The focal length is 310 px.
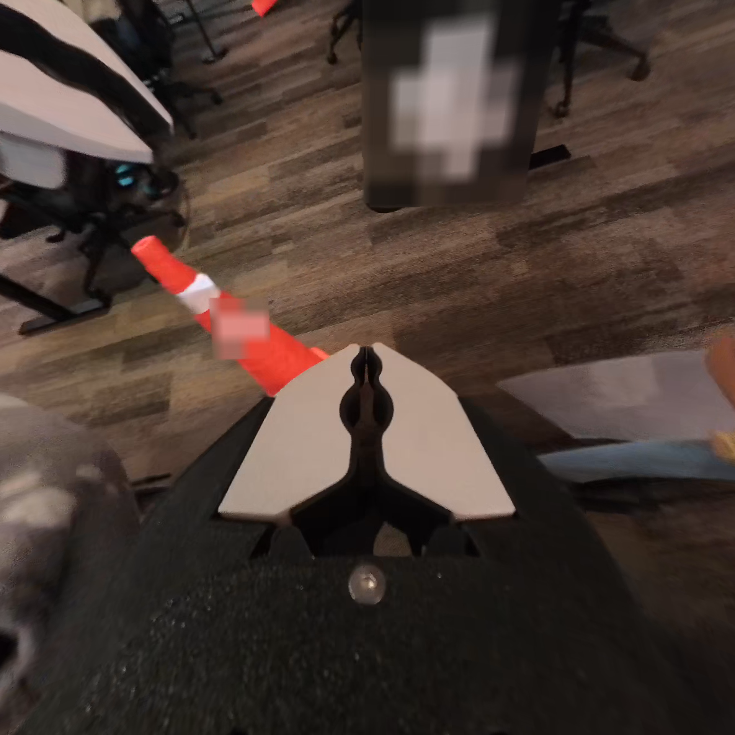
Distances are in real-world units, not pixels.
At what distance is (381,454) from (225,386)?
53.56 inches

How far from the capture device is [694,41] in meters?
1.465

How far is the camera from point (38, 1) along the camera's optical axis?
0.427ft

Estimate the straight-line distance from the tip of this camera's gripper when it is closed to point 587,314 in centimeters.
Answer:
121.4

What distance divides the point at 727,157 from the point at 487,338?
1.178 metres

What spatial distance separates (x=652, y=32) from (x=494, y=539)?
2679mm

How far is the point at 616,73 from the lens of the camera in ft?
4.899

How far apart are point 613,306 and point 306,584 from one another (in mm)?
1349

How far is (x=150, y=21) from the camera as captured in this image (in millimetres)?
1869

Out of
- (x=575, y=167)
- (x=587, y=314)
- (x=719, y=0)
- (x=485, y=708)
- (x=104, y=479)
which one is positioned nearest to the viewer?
(x=485, y=708)

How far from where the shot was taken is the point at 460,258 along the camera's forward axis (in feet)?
4.192

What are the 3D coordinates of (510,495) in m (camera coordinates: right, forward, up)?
(0.031, 0.067, -0.028)

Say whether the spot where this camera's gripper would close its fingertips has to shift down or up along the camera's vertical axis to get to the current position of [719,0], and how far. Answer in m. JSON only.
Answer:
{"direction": "up", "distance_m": 1.815}

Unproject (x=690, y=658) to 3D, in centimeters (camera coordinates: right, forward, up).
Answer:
(74.1, 70.8, -66.9)

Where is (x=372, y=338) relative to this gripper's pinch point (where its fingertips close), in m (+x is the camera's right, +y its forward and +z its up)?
(0.021, 1.085, 0.107)

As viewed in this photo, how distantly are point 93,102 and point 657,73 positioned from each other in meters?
2.329

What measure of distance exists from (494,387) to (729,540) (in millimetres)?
656

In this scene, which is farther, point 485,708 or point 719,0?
point 719,0

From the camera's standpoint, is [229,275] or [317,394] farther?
[229,275]

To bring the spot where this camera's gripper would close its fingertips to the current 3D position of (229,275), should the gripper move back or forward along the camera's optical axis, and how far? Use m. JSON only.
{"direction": "forward", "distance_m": 1.412}

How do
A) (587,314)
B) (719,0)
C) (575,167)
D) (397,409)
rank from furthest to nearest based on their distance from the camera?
1. (719,0)
2. (575,167)
3. (587,314)
4. (397,409)

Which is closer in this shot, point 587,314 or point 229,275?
point 587,314

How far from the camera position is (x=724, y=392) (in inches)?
10.49

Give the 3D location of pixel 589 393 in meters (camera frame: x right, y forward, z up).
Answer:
(0.446, 0.619, -0.053)

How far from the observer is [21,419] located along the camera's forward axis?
0.216 m

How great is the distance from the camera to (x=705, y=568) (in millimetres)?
759

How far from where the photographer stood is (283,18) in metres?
2.636
